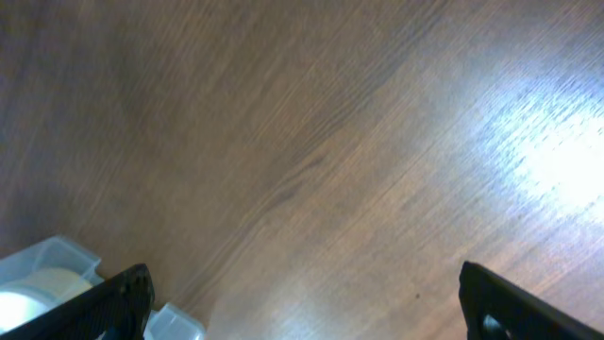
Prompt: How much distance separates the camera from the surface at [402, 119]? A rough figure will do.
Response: 30 cm

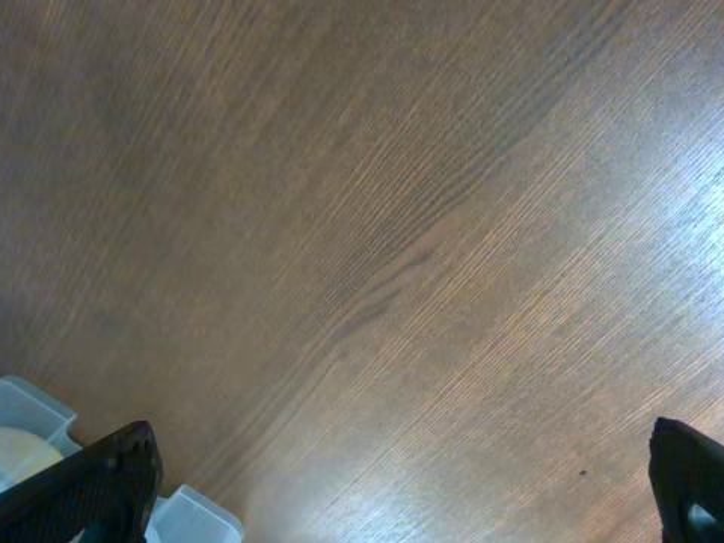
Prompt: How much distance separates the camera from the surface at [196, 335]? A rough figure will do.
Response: 37 cm

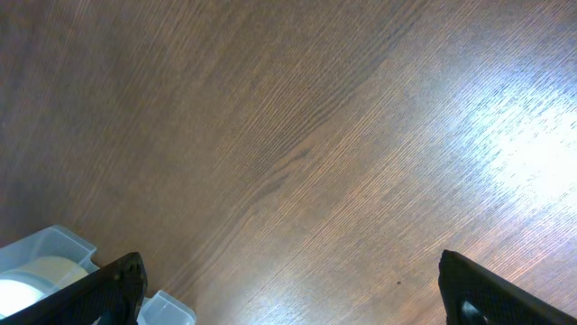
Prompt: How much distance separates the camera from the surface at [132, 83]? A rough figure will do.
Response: 32 cm

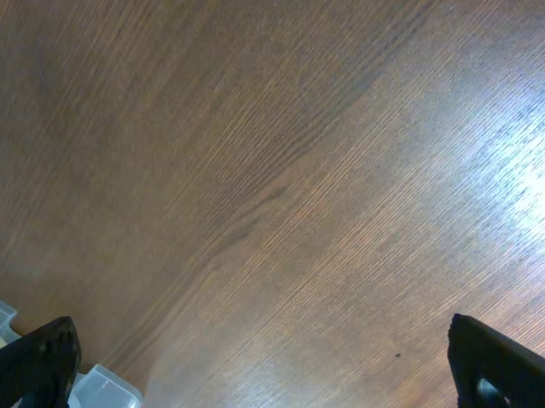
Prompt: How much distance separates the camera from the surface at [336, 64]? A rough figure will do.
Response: 29 cm

